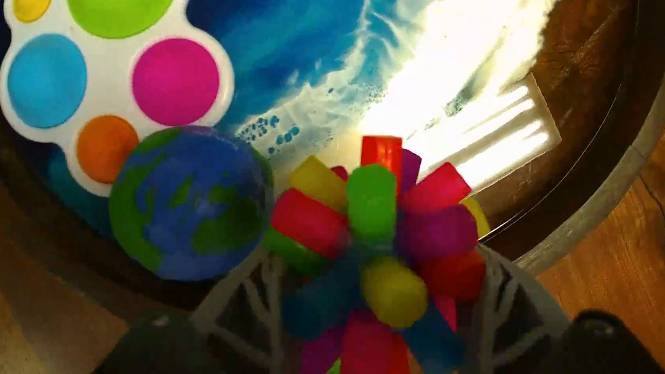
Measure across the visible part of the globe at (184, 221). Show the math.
Real span ≈ 6.0 cm
Edge pixels: (164, 279), (216, 130)
Apparent span = √((216 - 164)² + (279 - 130)²) = 158 px
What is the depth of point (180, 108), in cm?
18.1
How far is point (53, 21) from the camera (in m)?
0.172
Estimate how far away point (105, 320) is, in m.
0.194
